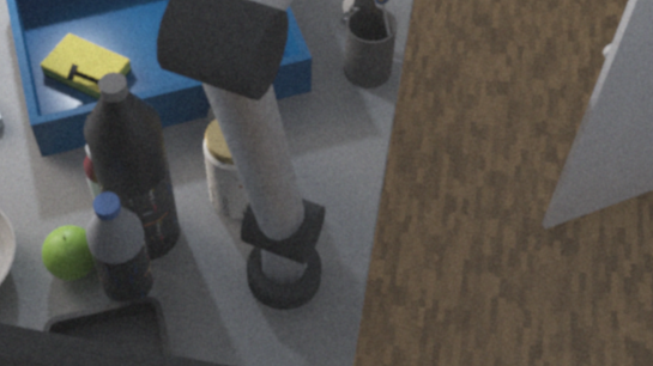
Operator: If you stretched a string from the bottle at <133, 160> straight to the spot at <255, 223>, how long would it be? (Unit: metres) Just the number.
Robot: 0.16
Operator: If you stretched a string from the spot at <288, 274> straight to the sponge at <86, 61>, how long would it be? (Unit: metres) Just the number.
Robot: 0.48
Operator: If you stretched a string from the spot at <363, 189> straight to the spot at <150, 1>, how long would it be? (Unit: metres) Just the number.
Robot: 0.48
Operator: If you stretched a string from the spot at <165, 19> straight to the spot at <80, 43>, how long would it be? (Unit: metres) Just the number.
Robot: 0.77
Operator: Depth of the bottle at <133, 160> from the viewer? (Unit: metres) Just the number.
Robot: 1.09
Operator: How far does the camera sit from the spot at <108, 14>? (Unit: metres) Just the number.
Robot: 1.51
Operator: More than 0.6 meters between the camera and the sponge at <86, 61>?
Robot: Yep
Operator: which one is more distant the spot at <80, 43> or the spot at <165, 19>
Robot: spot at <80, 43>
